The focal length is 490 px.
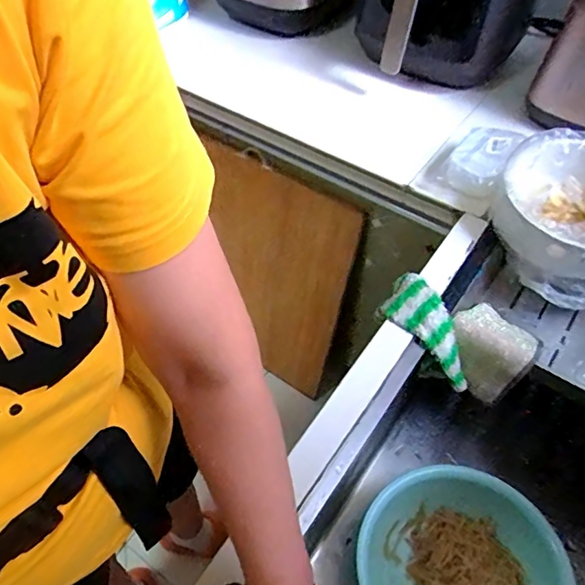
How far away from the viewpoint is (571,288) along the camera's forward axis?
672mm

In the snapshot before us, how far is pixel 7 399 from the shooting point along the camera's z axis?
0.673ft

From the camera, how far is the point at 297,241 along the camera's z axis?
1019 millimetres

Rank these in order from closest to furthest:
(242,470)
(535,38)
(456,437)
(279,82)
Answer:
1. (242,470)
2. (456,437)
3. (535,38)
4. (279,82)

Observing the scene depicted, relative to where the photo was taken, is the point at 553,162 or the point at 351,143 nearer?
the point at 553,162

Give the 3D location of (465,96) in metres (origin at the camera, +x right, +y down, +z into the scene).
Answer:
(0.268, -0.303, 0.813)

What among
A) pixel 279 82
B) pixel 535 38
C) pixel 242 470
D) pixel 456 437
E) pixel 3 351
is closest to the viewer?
pixel 3 351

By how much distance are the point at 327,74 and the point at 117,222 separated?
0.843m

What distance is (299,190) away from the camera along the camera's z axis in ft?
3.148

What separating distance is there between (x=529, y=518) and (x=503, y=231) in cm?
37.3

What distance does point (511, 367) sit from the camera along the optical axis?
58.3cm

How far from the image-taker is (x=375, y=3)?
879 mm

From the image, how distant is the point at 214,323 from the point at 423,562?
1.753 feet

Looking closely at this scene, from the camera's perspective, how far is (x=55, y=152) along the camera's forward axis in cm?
19.2

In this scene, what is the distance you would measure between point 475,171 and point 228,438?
556 millimetres

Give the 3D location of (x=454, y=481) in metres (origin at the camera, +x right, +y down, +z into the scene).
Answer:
(0.218, 0.258, 0.658)

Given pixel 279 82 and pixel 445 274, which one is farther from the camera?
pixel 279 82

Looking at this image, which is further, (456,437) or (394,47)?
(394,47)

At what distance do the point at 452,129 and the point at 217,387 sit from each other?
66.9 cm

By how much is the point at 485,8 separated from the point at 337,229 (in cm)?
40.5

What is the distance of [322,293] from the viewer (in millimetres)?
1064

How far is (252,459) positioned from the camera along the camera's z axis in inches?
12.59

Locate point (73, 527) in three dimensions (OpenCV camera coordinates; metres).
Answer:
(-0.142, 0.152, 0.298)
